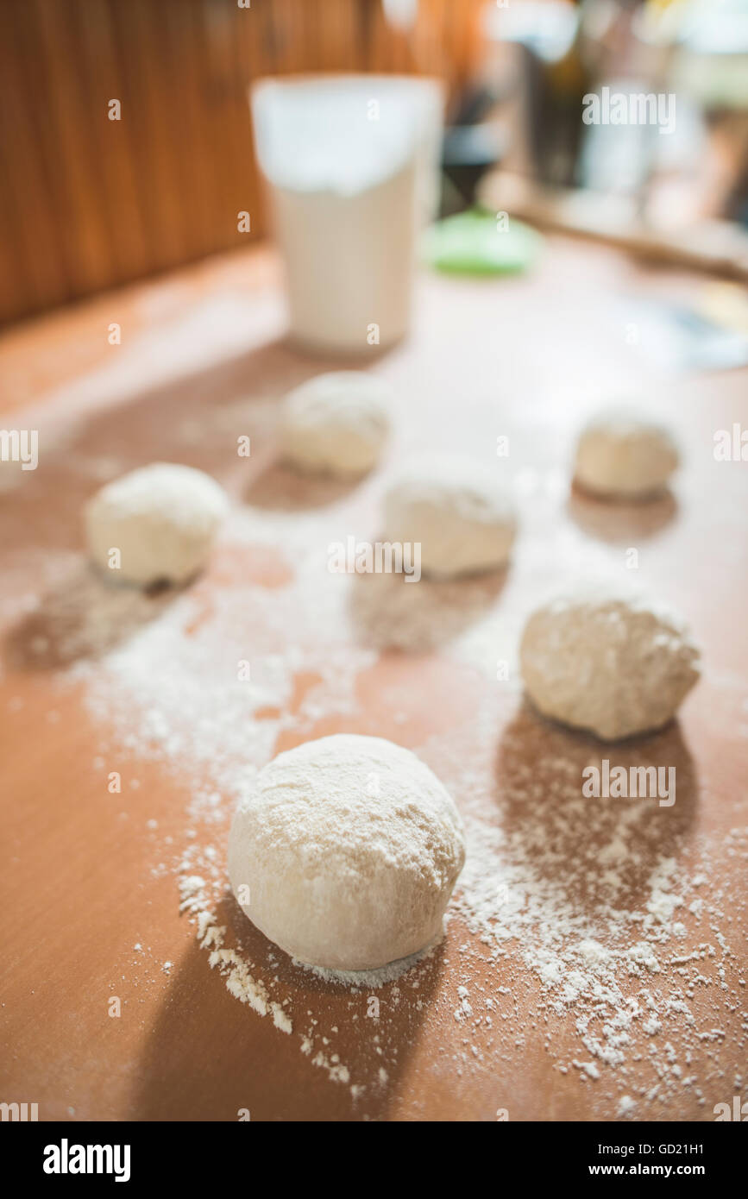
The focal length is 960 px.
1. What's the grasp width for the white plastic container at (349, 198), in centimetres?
About 9.5 cm
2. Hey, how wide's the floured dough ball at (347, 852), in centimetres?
About 6.5 cm
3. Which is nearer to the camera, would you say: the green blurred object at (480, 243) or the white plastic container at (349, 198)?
The white plastic container
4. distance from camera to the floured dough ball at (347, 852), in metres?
About 0.261 m
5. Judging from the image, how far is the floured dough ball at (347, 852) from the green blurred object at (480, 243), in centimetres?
About 55.9 cm
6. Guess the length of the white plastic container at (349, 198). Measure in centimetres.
About 16.1 cm
